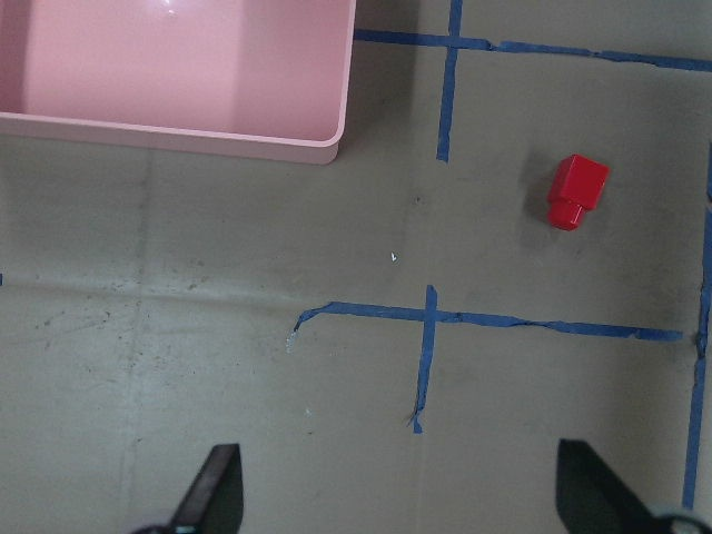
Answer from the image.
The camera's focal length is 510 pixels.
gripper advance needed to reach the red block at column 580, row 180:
26.7 centimetres
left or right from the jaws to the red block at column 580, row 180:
Right
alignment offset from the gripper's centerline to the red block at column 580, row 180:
Right 16.7 centimetres and up 10.4 centimetres
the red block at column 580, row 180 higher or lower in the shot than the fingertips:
Higher
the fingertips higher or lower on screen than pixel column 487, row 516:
Higher
